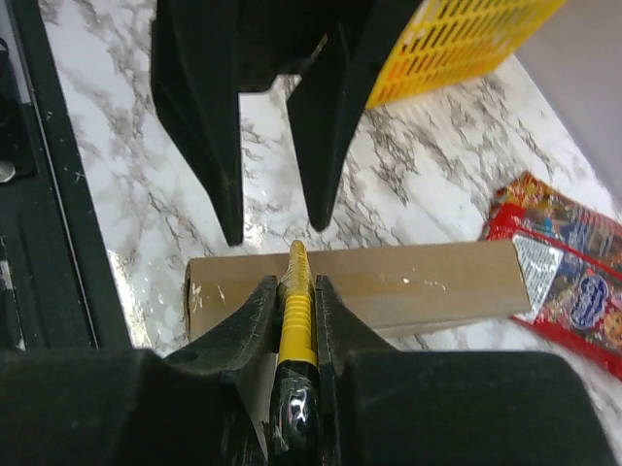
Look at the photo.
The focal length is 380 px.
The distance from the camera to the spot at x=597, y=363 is 46.4 cm.
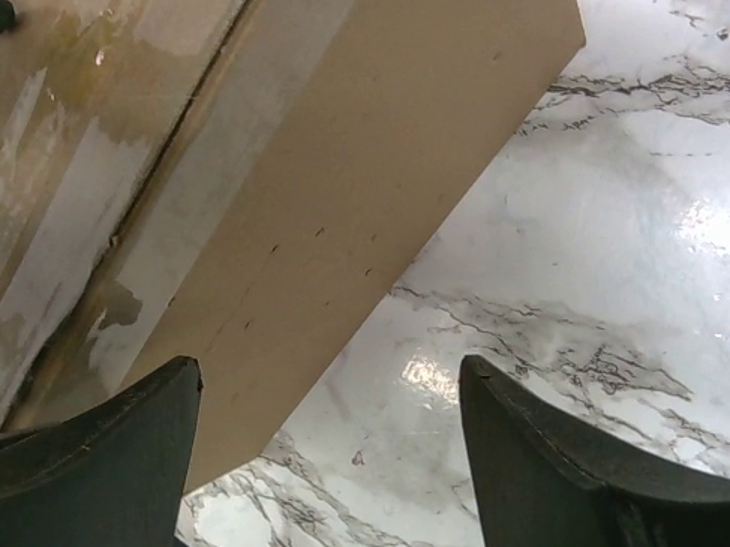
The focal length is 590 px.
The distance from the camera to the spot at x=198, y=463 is 24.9 cm.
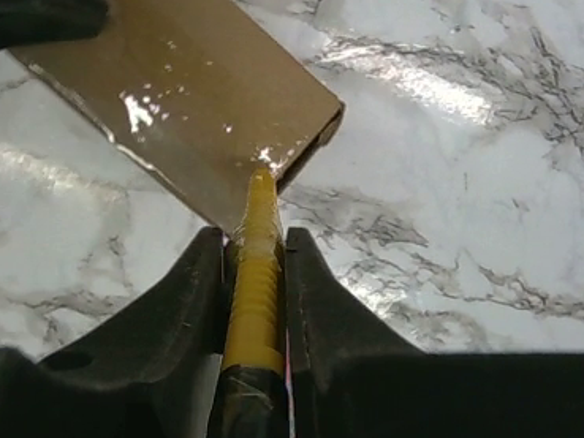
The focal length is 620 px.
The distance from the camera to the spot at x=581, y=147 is 41.1 cm.
